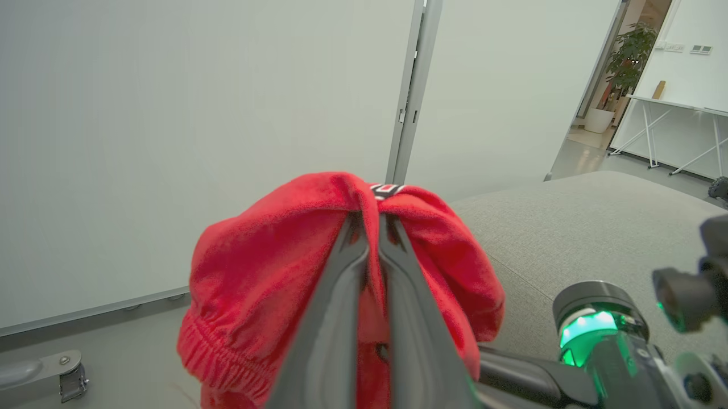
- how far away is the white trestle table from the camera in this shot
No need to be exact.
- 3021 millimeters from the camera.
